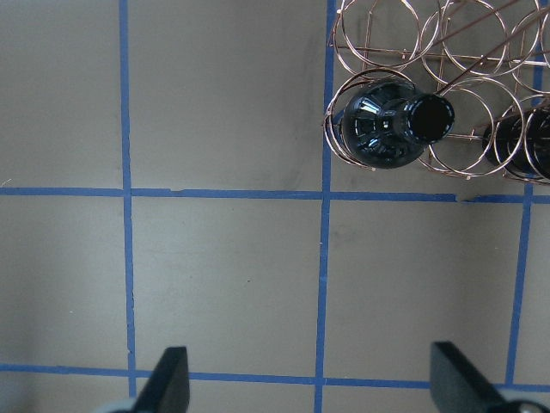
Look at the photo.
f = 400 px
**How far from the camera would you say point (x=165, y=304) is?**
The depth of point (x=165, y=304) is 51.3 cm.

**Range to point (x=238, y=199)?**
Measured from the camera, point (x=238, y=199) is 49.2 cm away.

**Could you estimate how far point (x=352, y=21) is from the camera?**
Point (x=352, y=21) has a depth from the camera of 46.1 cm.

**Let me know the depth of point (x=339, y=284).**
From the lens, point (x=339, y=284) is about 49.9 cm away.

